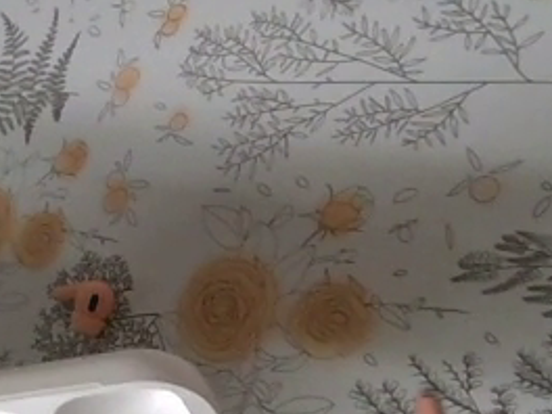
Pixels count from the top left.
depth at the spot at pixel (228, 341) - 11.5 inches
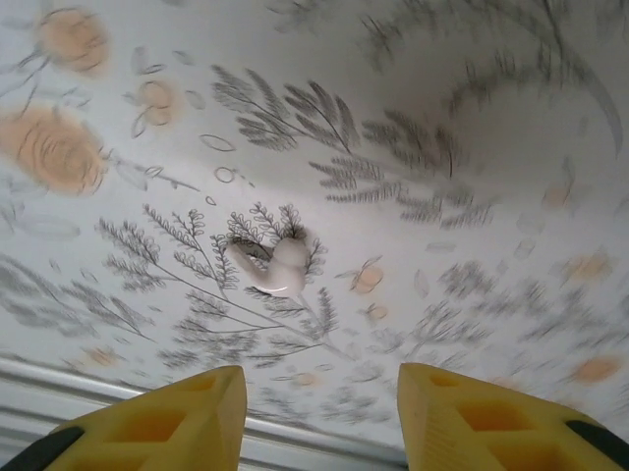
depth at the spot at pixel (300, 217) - 5.6 inches
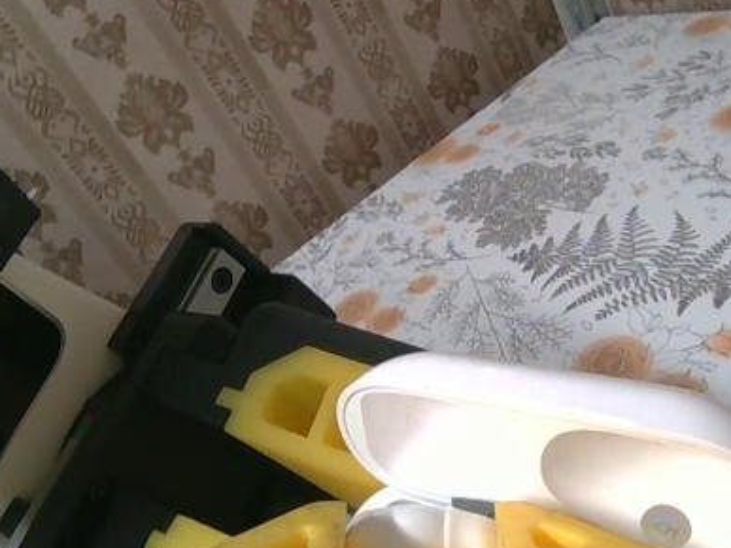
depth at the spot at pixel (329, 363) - 5.1 inches
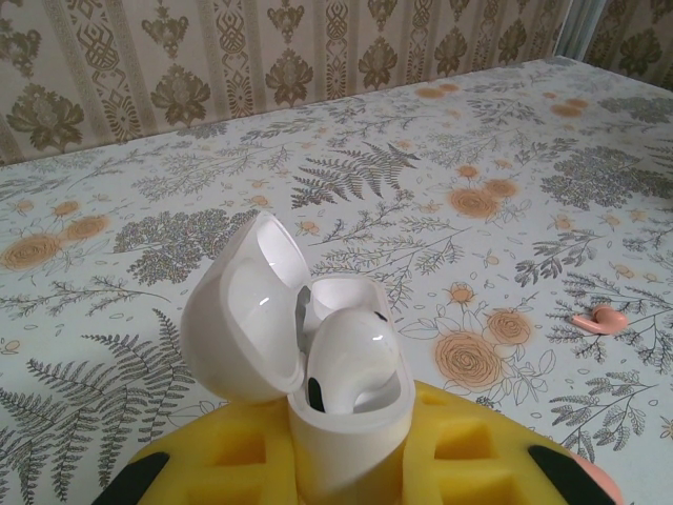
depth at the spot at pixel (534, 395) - 9.2 inches
